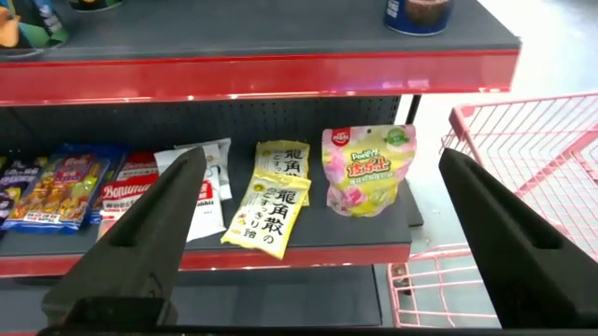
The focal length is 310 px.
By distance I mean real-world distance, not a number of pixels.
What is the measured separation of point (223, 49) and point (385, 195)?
45.3 cm

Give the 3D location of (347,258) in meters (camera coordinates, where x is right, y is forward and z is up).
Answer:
(0.102, 0.621, -0.181)

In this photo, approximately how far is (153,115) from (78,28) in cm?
41.5

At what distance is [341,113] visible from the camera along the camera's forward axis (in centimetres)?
72.4

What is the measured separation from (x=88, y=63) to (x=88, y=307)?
0.29m

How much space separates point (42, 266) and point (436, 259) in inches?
42.52

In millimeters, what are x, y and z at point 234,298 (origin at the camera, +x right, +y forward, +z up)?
(-193, 936, -397)

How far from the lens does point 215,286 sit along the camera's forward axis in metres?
0.96

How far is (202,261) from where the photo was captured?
24.03 inches

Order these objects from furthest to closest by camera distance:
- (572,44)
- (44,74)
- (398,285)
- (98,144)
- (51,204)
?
(572,44) → (398,285) → (98,144) → (51,204) → (44,74)

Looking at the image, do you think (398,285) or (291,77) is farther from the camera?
(398,285)

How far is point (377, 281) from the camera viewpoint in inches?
39.72

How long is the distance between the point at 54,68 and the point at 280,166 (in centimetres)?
46.3

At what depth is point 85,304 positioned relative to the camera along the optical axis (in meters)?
0.06

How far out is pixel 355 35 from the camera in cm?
29.6

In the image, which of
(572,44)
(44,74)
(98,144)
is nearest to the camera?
(44,74)

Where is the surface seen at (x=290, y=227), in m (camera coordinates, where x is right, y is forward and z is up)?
(-0.014, 0.610, -0.116)

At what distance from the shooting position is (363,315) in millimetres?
910

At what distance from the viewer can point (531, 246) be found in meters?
0.08

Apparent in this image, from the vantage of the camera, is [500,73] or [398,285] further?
[398,285]

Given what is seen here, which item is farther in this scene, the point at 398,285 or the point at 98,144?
the point at 398,285

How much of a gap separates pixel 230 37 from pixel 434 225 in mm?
1164

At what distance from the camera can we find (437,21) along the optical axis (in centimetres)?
29.0
